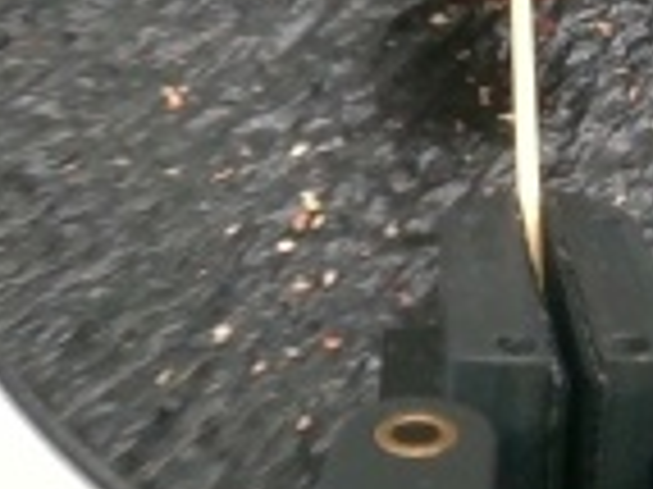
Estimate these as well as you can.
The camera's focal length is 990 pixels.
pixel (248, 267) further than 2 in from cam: Yes
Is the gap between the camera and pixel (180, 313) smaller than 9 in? Yes
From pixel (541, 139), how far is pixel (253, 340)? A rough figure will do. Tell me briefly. The 3D distance between pixel (541, 139) and pixel (253, 340) comes to 2 in.
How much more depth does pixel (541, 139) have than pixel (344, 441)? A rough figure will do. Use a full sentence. The distance from the camera to pixel (541, 139) exceeds that to pixel (344, 441) by 3 in.
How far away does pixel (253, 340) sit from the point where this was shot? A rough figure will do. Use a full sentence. The distance from the camera to pixel (253, 340) comes out to 5 in.
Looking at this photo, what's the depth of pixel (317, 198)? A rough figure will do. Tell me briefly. Measured from the camera, pixel (317, 198) is 5 in away.
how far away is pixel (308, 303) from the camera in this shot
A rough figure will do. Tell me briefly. Pixel (308, 303) is at a depth of 5 in.
